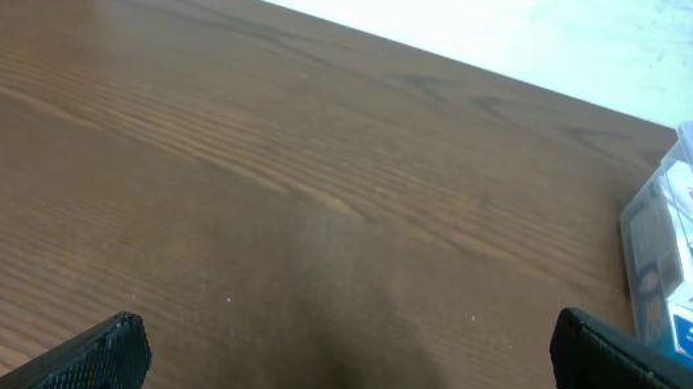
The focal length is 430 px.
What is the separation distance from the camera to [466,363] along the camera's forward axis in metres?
0.26

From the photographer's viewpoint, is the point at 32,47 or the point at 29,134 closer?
the point at 29,134

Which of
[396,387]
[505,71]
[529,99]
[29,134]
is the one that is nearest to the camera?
[396,387]

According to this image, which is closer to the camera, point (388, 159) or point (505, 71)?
point (388, 159)

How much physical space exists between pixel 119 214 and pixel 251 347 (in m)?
0.13

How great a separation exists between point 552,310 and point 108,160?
1.122 ft

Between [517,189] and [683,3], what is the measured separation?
1.078 ft

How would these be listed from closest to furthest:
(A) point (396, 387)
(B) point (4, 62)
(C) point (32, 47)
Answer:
(A) point (396, 387), (B) point (4, 62), (C) point (32, 47)

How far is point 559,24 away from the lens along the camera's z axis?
0.53 meters

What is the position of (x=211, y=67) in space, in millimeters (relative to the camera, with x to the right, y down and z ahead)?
(-142, -133, 440)

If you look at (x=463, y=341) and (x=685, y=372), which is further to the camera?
(x=463, y=341)

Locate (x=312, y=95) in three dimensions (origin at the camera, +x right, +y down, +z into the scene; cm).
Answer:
(-3.6, -10.3, 44.2)

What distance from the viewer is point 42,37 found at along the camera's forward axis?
41.4 cm

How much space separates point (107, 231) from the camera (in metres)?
0.27

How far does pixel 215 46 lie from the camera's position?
47.4 cm

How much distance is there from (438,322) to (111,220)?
224 mm

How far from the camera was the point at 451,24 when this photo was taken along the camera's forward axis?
56.2 cm

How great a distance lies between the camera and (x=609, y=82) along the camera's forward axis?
560mm

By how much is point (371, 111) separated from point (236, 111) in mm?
139

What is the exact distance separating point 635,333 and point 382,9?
465 mm

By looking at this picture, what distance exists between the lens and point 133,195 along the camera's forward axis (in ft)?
0.98

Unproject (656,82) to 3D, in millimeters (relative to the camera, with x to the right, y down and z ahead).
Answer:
(400, -145, 547)

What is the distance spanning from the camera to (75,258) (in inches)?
10.01
